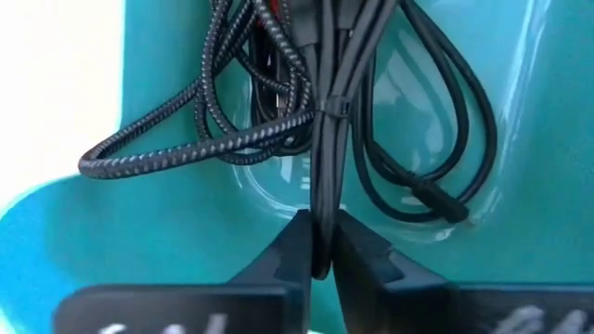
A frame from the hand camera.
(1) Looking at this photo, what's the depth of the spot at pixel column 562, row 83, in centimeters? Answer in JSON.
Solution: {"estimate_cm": 13.2}
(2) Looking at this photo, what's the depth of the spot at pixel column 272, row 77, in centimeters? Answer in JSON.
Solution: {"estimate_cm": 13.6}
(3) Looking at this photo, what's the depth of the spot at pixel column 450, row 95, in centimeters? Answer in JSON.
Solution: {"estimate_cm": 15.2}
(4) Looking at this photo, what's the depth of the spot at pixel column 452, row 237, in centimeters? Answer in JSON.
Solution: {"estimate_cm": 16.1}
